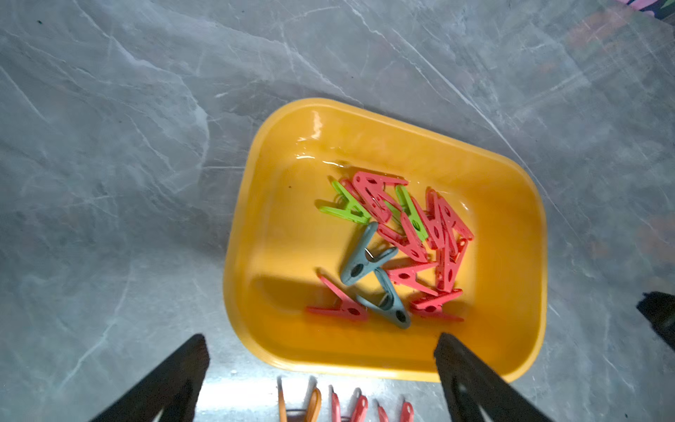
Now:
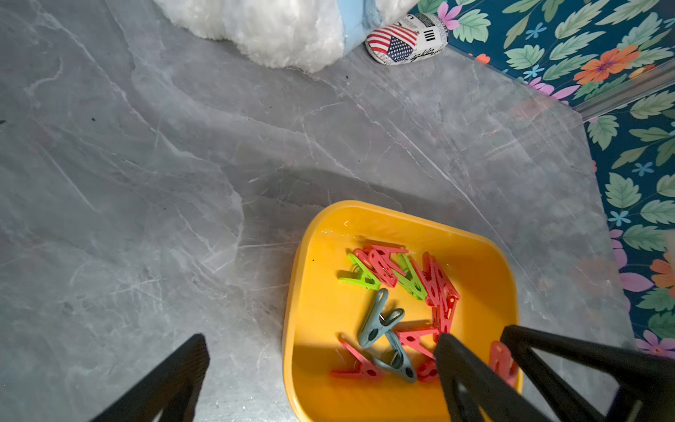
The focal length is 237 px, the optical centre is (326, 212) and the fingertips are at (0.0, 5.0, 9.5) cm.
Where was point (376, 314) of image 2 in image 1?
[361, 249]
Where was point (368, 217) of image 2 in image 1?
[351, 128]
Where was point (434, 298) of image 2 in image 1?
[438, 239]
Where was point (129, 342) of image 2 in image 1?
[84, 257]
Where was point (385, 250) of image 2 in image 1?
[378, 179]
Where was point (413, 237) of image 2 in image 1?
[415, 163]
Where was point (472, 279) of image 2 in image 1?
[491, 221]
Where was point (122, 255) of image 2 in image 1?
[74, 169]
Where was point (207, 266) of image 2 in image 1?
[167, 186]
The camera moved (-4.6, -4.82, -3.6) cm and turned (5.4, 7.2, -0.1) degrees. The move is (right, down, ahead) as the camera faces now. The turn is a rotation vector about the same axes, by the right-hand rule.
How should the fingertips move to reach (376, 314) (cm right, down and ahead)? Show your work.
In image 1: (361, 249)
Lens distortion: small
With the camera's turn undone = (361, 249) rotated by (-5.4, -7.2, 0.1) degrees = (331, 272)
Parallax in x = 331 - 376 = -45 px
Pixels from centre = 331 - 326 = 5 px
Depth = (focal length * move right - pixels from centre * move ahead) / parallax = (237 * (-4.6) - 5 * (-3.6)) / (-45) = (-1090.2 - (-18)) / (-45) = -1072.2 / (-45) = 23.8 cm
Right of the camera: about 5.0 cm
Down from the camera: about 9.7 cm
Offset = (right, down, depth) - fingertips = (5.0, 9.7, 23.8) - (0.0, 5.0, 9.5) = (5.0, 4.7, 14.3) cm
Would the fingertips close on that exact spot? no
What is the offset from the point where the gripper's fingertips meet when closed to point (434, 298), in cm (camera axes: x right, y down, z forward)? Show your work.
In image 1: (438, 239)
Lens distortion: small, but non-square pixels can throw off triangulation
Estimated depth: about 27.5 cm
Right of the camera: about 12.6 cm
Down from the camera: about 9.4 cm
Offset = (right, down, depth) - fingertips = (12.6, 9.4, 27.5) - (0.0, 5.0, 9.5) = (12.6, 4.4, 18.0) cm
Would the fingertips close on that exact spot? no
